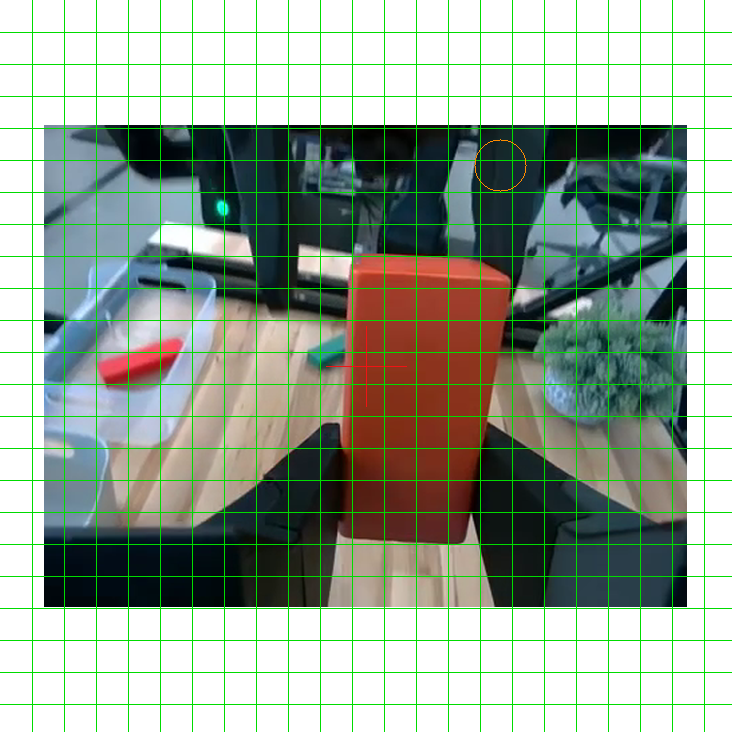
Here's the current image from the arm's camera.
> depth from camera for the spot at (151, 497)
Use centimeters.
37.8 centimeters
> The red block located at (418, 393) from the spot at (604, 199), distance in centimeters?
318.2 centimeters
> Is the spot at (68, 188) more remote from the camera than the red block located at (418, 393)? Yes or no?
yes
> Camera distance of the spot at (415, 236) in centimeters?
57.4 centimeters
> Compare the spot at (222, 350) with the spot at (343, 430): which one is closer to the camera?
the spot at (343, 430)
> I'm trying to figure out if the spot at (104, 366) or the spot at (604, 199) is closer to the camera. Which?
the spot at (104, 366)
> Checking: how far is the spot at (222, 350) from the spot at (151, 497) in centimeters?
20.6 centimeters
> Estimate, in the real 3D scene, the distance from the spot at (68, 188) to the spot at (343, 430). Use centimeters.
334.0 centimeters
